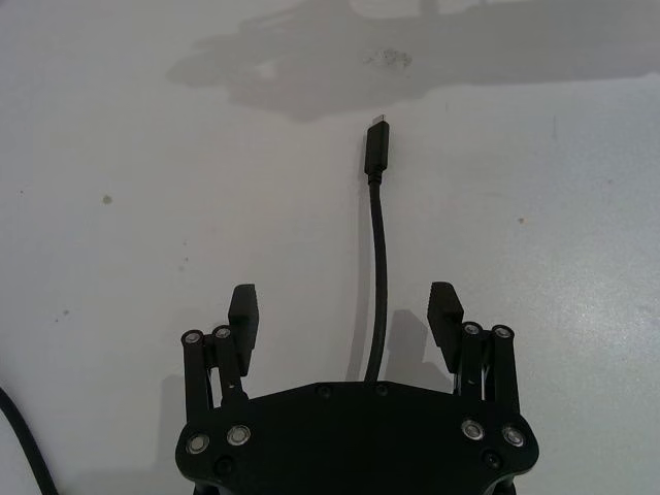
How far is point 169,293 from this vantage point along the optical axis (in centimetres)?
18.8

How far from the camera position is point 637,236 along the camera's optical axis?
19.8cm

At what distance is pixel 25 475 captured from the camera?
16.1 cm

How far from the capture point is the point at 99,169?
215mm

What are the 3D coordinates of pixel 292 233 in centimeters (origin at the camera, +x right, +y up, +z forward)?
(-1.8, 0.8, 19.7)

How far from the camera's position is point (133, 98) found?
235 millimetres

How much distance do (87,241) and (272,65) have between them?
14.4cm

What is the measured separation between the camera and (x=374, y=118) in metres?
0.227

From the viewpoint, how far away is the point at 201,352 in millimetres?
140

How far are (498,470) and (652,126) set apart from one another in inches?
9.02

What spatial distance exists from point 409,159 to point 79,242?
0.571ft

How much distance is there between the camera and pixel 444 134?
22.2cm

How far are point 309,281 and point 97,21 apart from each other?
23.5 cm

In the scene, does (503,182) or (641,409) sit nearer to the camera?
(641,409)

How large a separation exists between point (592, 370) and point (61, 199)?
0.267 m

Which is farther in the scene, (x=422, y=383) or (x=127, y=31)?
(x=127, y=31)

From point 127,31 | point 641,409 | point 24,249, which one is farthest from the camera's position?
point 127,31

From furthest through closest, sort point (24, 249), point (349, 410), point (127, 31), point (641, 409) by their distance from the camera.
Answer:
point (127, 31), point (24, 249), point (641, 409), point (349, 410)

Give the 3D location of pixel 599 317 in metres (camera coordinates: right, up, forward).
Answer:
(0.122, -0.031, 0.181)

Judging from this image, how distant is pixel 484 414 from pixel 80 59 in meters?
0.294

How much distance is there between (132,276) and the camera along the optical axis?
19.3 cm

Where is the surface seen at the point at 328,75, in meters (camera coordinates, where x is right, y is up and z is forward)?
(0.000, 0.103, 0.239)
